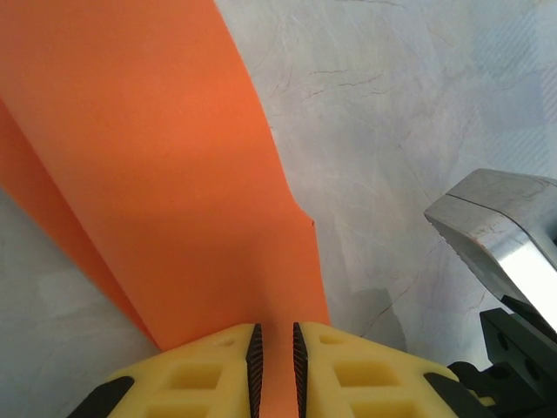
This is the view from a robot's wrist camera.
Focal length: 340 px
Prompt: Can you tell if pixel (x=332, y=307) is more than 7.4 centimetres away from the camera?
A: Yes
B: No
Response: A

Prompt: What depth would a depth sensor at the camera report for the paper at pixel (x=175, y=174)?
A: 11.6 centimetres
B: 23.8 centimetres
C: 16.6 centimetres
D: 8.1 centimetres
Response: D

Prompt: What is the distance between the camera and pixel (x=285, y=359)?
A: 5.5 centimetres
B: 1.6 centimetres
C: 3.0 centimetres
D: 10.3 centimetres
Response: D

Prompt: is pixel (x=390, y=360) behind pixel (x=371, y=332) depth-wise
A: No
B: Yes
Response: A

Prompt: Please tell me the depth of pixel (x=541, y=95) as seen from the camera.
A: 49.1 centimetres
B: 28.1 centimetres
Response: B

Prompt: Give me the direct distance from pixel (x=285, y=359) to pixel (x=390, y=360).
A: 2.1 centimetres
B: 4.3 centimetres
Response: B

Prompt: Say the depth of pixel (x=394, y=50).
A: 14.7 centimetres
B: 31.5 centimetres
Response: A

Prompt: Quick one: depth of pixel (x=466, y=247)?
A: 16.4 centimetres
B: 9.3 centimetres
C: 5.2 centimetres
Response: B

